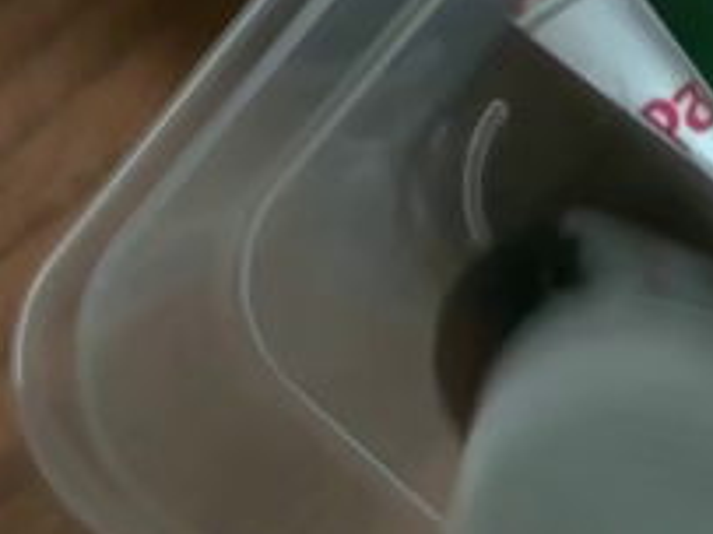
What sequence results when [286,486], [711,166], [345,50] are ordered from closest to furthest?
[711,166] → [345,50] → [286,486]

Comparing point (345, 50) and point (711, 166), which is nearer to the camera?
point (711, 166)

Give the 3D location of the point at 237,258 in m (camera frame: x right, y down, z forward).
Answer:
(-0.020, -0.002, 0.217)

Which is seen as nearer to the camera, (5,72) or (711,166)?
(711,166)

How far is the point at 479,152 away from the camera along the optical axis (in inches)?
7.88

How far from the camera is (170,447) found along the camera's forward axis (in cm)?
22.9

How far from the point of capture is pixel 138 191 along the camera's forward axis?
219 mm

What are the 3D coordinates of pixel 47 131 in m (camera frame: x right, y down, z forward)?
(-0.053, -0.024, 0.220)

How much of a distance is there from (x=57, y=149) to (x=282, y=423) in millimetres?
63

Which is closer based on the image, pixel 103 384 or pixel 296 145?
pixel 296 145

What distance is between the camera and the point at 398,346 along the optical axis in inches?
8.37

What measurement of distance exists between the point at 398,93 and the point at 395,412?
0.193 ft

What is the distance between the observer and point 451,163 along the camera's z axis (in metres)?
0.202

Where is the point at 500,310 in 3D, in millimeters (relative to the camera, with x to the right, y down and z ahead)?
(26, 8, 205)

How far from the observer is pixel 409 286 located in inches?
8.24

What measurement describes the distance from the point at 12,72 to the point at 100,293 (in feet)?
0.138

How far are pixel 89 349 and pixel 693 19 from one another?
0.143 metres

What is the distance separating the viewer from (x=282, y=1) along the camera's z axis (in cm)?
20.3

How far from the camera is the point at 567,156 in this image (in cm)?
19.6

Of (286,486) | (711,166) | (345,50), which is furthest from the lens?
(286,486)

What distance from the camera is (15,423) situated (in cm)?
23.6

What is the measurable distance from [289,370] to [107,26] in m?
0.069

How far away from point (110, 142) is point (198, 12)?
29 mm
